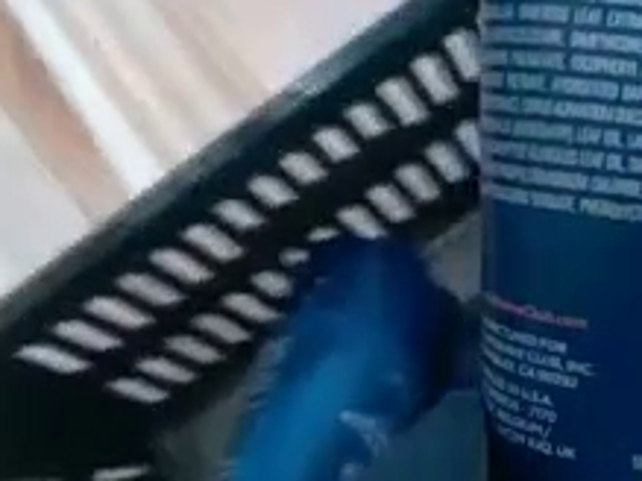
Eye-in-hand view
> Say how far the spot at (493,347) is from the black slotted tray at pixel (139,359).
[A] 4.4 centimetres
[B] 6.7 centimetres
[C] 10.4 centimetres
C
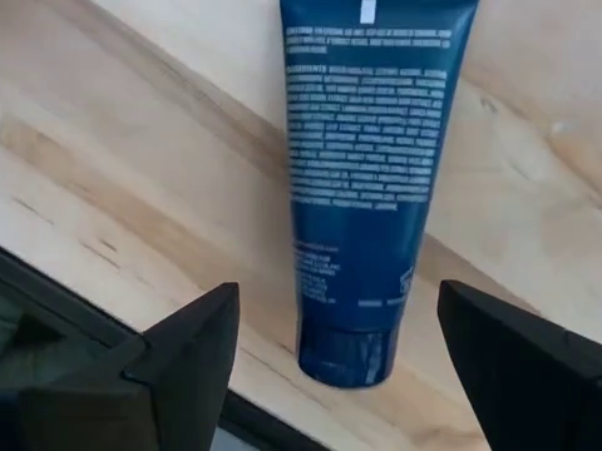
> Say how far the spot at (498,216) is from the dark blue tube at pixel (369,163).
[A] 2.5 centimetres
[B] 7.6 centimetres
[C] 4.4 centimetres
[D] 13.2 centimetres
C
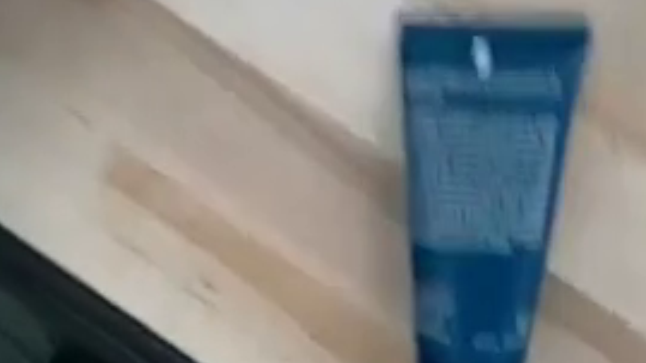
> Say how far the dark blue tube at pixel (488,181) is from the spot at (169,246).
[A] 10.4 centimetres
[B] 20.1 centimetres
A
